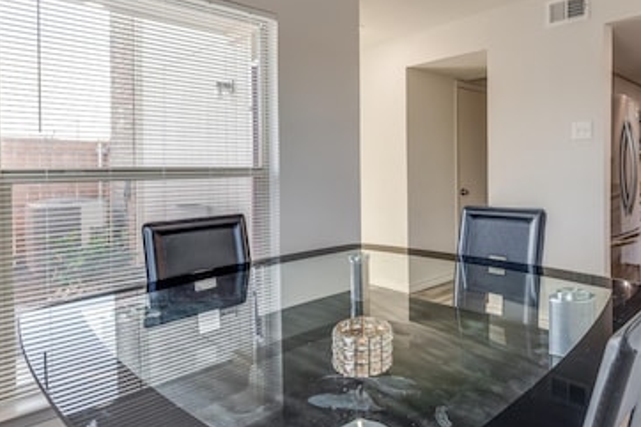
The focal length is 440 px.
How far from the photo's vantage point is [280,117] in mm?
2594

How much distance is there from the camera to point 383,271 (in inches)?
81.5

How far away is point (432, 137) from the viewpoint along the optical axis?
4261 millimetres

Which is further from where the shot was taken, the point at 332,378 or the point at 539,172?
the point at 539,172

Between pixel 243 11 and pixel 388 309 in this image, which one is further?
pixel 243 11

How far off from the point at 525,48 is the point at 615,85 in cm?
161

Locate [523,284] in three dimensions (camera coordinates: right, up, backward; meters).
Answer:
(0.81, -0.28, -1.68)

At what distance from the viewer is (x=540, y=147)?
2.89 m

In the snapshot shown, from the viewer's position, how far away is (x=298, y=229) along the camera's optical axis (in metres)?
2.72

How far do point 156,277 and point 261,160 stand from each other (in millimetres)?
957

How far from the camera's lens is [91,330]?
1.43 meters

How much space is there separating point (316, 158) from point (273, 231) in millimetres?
507

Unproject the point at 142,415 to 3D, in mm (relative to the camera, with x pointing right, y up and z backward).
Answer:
(-303, -351, -906)

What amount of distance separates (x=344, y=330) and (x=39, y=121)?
1.56 meters

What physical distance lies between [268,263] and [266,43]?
127 centimetres

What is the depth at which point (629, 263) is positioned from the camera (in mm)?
3334

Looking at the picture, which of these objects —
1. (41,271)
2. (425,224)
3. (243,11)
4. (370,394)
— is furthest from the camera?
(425,224)

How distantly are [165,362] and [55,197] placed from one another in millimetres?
1155

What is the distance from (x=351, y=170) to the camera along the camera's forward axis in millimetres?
2904

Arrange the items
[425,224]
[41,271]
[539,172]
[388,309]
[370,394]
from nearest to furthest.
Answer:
[370,394] < [388,309] < [41,271] < [539,172] < [425,224]

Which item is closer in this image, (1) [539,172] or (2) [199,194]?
(2) [199,194]

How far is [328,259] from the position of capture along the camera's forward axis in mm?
2337

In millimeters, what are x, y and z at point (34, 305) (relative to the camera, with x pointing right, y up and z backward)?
(-1085, -336, -2001)
